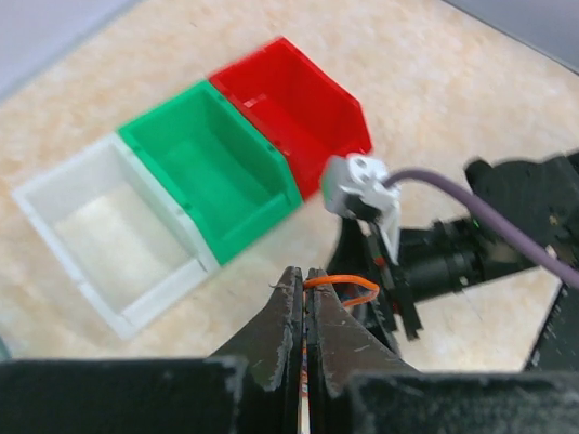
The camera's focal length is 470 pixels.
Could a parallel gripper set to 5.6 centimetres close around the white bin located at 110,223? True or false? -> False.
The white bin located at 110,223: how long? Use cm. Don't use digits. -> Eighteen centimetres.
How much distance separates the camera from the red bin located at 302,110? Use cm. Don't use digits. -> Sixty-two centimetres.
